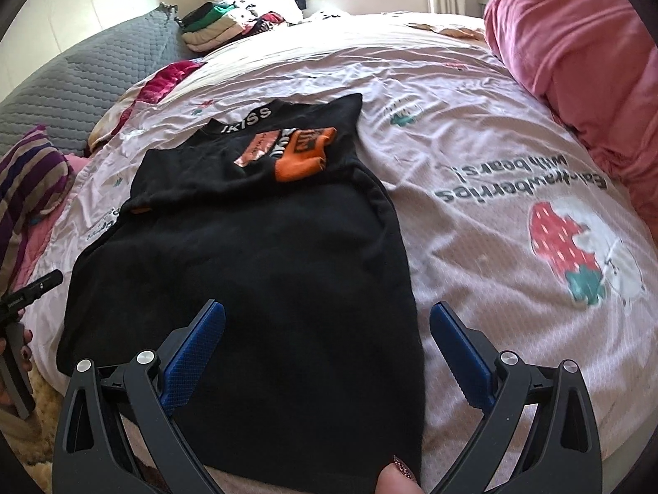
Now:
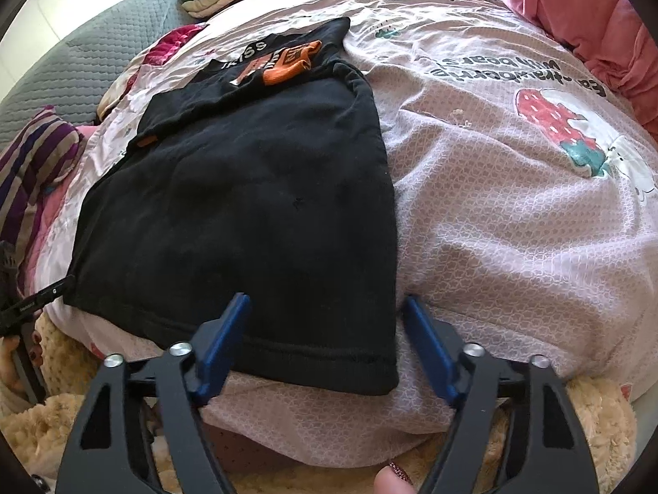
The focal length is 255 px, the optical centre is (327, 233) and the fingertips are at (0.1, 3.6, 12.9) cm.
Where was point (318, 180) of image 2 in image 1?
[350, 337]
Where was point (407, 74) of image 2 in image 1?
[436, 204]
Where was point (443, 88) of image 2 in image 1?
[471, 230]
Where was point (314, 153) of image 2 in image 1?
[343, 301]
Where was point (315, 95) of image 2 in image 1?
[335, 211]
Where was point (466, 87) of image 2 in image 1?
[488, 215]
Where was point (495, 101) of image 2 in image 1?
[512, 230]
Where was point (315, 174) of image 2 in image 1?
[347, 330]
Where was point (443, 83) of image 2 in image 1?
[470, 220]
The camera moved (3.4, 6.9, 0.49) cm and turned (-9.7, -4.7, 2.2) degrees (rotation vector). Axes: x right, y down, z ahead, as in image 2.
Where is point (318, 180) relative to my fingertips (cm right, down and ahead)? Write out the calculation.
Match in image 1: (350, 337)
Lens distortion: small
With the camera's turn undone = (350, 337) rotated by (9.7, 4.7, -2.2) degrees = (373, 289)
Shift in y = 289 − 180 = 109 px
Pixels from centre = 289 − 233 = 56 px
Depth = (focal length × move down − pixels from centre × move ahead) ÷ shift = (255 × 6.9 − 56 × 0.49) ÷ 109 = (1759.5 − 27.44) ÷ 109 = 1732.06 ÷ 109 = 15.9 cm
Right of the camera = (x − centre x) × depth ÷ focal length = (318 − 327) × 15.9 ÷ 255 = -0.6 cm
Down from the camera = (y − centre y) × depth ÷ focal length = (180 − 233) × 15.9 ÷ 255 = -3.3 cm
Offset = (right, down, depth) − fingertips = (-0.6, -3.3, 15.9) − (0.1, 3.6, 12.9) = (-0.7, -6.9, 3.0) cm
Between the fingers? no
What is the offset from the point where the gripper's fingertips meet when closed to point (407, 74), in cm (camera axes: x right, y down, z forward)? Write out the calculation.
Match in image 1: (436, 204)
Lens distortion: too large to triangulate
Depth ≈ 16.2 cm
Right of the camera ≈ 6.2 cm
Down from the camera ≈ -12.3 cm
Offset = (right, down, depth) − fingertips = (6.2, -12.3, 16.2) − (0.1, 3.6, 12.9) = (6.1, -15.9, 3.3) cm
Between the fingers? no
